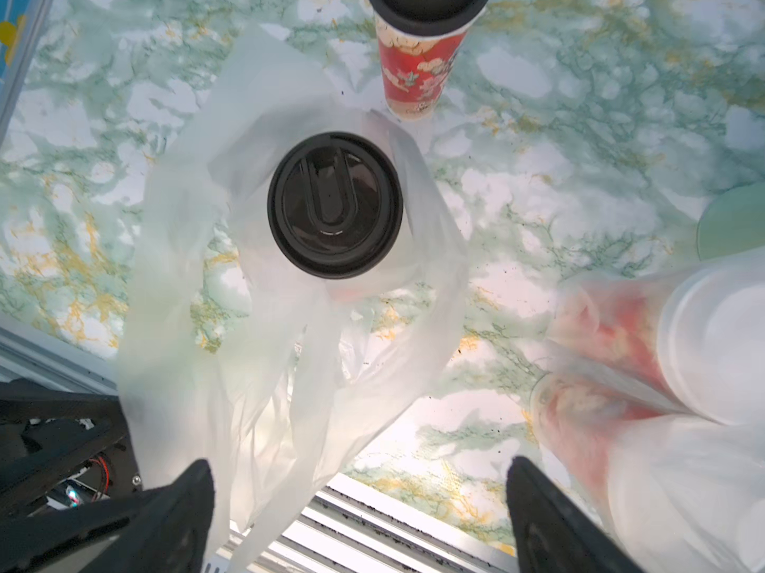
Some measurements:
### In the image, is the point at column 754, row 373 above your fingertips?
yes

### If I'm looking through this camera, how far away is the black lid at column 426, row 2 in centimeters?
22.2

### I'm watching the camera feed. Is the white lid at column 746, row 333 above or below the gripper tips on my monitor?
above

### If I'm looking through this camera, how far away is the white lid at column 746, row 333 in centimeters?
19.3

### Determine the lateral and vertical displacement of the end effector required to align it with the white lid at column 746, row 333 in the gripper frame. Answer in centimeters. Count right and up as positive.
(21.6, -2.4)

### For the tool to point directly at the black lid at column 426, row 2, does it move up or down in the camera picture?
up

